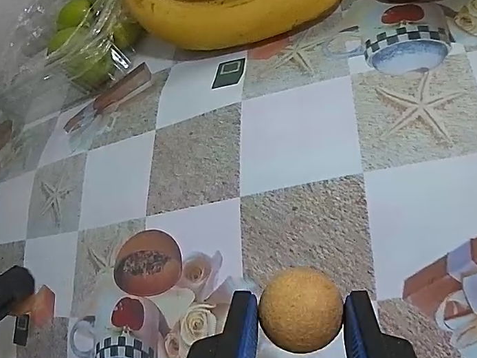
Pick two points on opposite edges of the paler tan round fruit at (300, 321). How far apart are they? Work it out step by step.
Physical span ~ 2.5 cm
Endpoints: (300, 267), (300, 352)
Apparent span = 352 - 267 = 85 px
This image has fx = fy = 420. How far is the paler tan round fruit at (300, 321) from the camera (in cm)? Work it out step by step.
Depth = focal length * physical span / apparent span = 420 * 2.5 / 85 = 12.4 cm
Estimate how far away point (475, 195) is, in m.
0.179
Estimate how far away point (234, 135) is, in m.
0.241
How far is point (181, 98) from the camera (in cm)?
27.2
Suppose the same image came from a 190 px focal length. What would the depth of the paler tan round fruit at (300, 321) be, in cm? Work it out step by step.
Depth = focal length * physical span / apparent span = 190 * 2.5 / 85 = 5.6 cm
